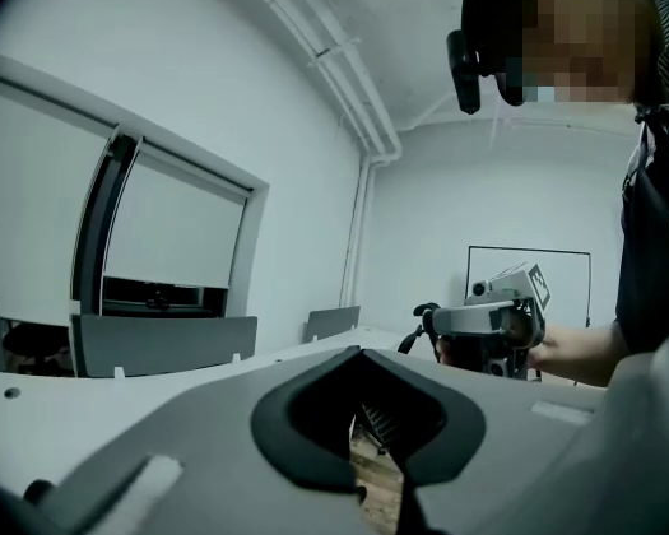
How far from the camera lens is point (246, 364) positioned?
3.111 feet

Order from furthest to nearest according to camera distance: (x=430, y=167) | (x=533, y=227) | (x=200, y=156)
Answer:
(x=430, y=167) → (x=533, y=227) → (x=200, y=156)

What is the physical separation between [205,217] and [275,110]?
840mm

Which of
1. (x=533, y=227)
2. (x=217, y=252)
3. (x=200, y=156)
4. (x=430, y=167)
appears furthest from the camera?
(x=430, y=167)

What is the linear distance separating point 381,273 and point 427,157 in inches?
63.03

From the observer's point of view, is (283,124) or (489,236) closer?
(283,124)

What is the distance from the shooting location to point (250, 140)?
0.96m

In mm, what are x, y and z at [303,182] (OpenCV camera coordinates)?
(-242, -639, 1375)

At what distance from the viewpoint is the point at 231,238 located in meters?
1.16

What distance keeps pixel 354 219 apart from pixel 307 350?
1.41 metres

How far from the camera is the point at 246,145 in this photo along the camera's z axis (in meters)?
0.95

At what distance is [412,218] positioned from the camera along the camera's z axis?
2.04 m

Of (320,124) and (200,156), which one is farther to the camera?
(320,124)

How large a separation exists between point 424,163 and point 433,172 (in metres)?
0.18

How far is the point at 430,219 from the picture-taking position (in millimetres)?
1938

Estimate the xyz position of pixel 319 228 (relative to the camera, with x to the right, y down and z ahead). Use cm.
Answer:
(-13.2, -32.6, 159.0)

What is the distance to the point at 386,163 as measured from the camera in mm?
2157

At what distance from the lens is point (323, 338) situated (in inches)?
61.82

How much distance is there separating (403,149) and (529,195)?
167.8cm

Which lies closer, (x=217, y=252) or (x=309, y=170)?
(x=217, y=252)

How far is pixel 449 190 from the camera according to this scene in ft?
6.08

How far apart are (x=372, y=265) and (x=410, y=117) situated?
1.83 m

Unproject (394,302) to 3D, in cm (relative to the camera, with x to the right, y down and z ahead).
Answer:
(65.8, 39.7, 204.6)
